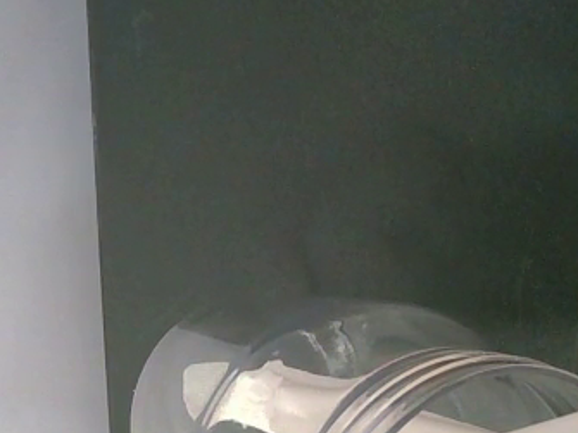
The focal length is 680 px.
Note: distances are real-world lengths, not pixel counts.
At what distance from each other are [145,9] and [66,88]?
0.124 m

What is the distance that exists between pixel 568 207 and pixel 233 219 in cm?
12.0

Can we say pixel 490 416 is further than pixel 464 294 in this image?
No

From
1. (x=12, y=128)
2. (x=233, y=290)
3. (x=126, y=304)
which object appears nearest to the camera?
(x=233, y=290)

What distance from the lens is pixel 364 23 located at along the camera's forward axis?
0.594ft

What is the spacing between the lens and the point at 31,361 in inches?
15.51

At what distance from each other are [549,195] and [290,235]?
88 mm

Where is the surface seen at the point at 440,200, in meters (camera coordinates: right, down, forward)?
(0.039, -0.004, 0.175)

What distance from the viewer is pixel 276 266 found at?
227mm

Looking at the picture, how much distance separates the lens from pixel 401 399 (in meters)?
0.120

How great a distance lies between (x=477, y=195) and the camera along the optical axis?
16.7 cm

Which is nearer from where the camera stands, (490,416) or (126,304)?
(490,416)

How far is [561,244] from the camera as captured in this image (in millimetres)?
154

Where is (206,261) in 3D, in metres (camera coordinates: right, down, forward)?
(-0.031, 0.017, 0.256)

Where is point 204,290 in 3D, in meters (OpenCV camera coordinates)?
(-0.033, 0.029, 0.261)

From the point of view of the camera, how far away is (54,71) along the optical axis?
0.348 m

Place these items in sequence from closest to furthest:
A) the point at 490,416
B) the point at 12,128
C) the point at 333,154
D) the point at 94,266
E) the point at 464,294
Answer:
the point at 490,416 → the point at 464,294 → the point at 333,154 → the point at 12,128 → the point at 94,266

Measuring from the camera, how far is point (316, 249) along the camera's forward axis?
21.2cm

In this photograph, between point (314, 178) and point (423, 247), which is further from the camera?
point (314, 178)

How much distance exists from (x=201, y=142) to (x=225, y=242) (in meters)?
0.036

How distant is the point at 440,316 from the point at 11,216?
0.256 m

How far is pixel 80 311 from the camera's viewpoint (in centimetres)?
40.6

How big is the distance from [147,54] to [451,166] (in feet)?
0.434
